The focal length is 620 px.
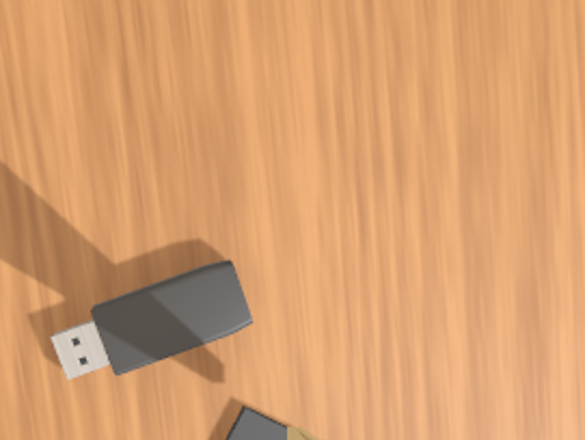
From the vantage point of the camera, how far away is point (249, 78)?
16.4 centimetres

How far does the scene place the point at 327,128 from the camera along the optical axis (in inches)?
6.65

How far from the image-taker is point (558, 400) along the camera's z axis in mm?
185

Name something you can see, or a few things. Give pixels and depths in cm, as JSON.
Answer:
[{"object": "USB stick", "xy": [156, 322], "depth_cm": 14.9}]

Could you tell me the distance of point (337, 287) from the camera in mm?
170

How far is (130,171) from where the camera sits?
0.512 feet

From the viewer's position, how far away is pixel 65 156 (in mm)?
152

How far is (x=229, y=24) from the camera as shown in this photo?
16.3 cm

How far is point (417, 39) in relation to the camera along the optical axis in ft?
0.57
